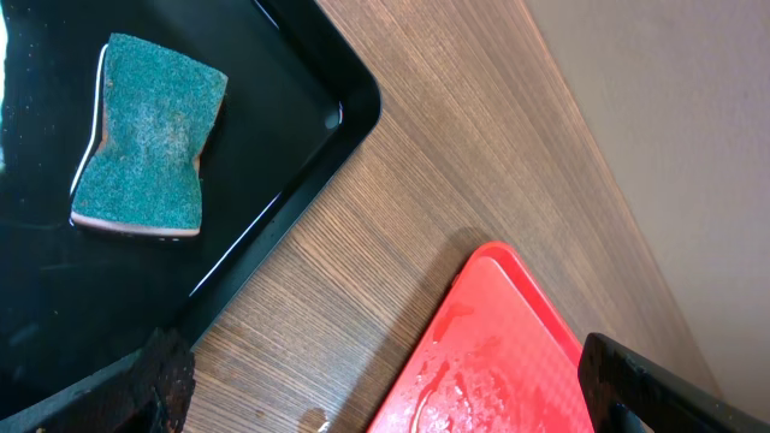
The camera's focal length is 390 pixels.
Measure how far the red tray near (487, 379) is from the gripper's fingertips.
31.9 cm.

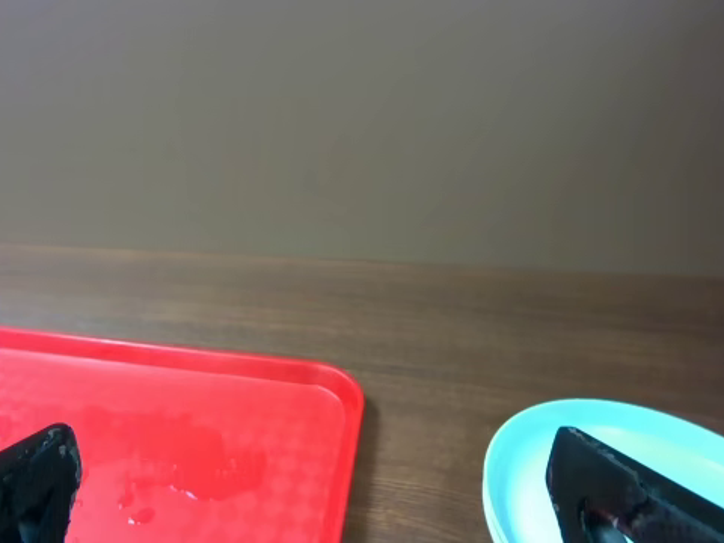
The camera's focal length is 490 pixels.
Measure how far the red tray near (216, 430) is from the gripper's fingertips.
28.7 cm.

